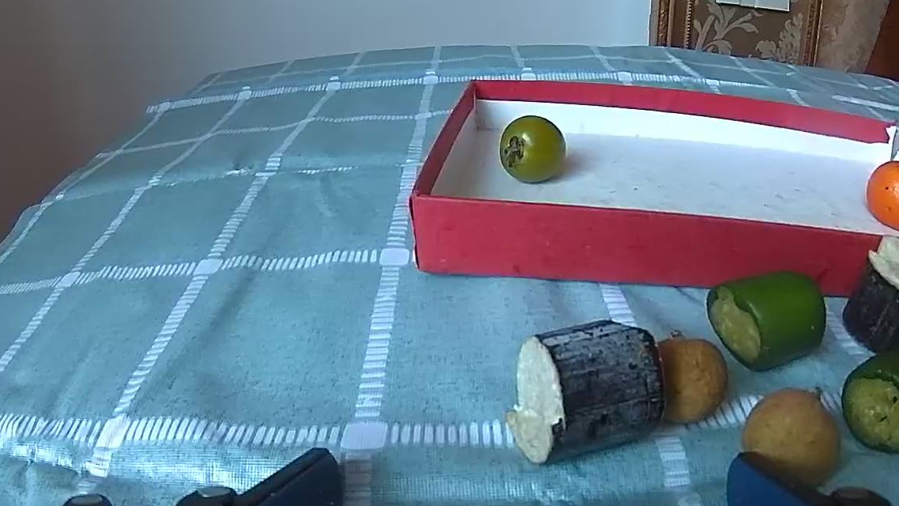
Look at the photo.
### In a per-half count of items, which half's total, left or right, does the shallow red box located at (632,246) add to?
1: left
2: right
2

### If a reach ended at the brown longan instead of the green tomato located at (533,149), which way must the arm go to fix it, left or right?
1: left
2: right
1

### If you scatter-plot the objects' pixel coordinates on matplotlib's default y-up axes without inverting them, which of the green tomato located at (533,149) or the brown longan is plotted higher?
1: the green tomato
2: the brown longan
2

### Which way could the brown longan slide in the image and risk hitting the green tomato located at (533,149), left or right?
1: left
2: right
1

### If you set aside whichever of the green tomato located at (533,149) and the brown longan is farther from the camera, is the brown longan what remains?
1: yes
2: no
1

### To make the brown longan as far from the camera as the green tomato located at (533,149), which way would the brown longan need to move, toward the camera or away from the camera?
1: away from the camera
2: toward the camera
1

